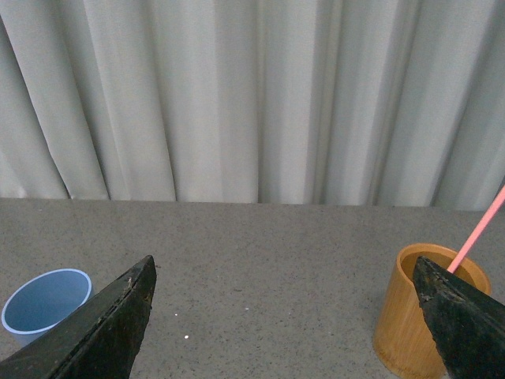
Could you tell me the side and height adjustment to line the gripper up with the bamboo holder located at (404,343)? (Unit: millimetres) No need to be exact. Answer in JSON. Use signs: + is right and up.
=> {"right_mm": 148, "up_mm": -225}
